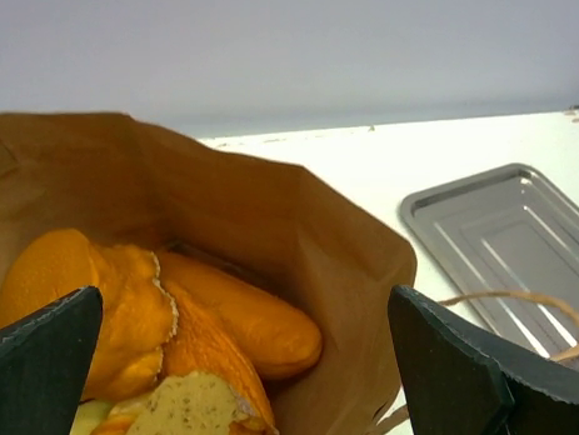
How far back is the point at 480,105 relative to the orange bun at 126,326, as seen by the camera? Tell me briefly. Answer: Roughly 510 millimetres.
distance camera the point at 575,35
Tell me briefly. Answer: It's about 769 millimetres away.
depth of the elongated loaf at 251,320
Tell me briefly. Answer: The depth is 379 millimetres.
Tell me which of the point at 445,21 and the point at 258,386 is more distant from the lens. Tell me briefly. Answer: the point at 445,21
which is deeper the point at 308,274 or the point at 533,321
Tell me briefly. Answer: My answer is the point at 533,321.
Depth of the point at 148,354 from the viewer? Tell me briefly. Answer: Roughly 335 millimetres from the viewpoint.
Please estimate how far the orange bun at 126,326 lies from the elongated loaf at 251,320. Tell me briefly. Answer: About 99 millimetres apart.
